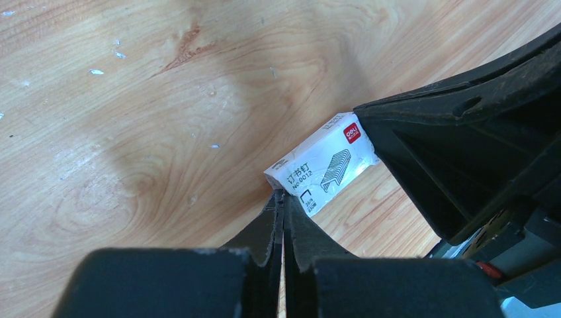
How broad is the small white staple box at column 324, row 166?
~3.2 cm
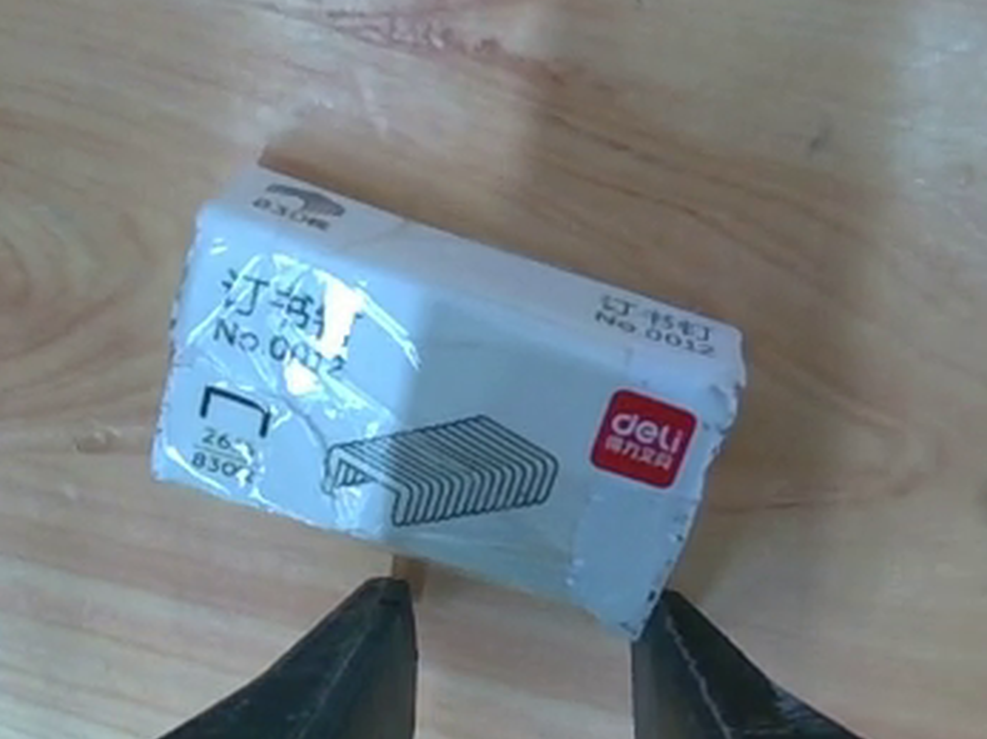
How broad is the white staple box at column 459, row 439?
~3.2 cm
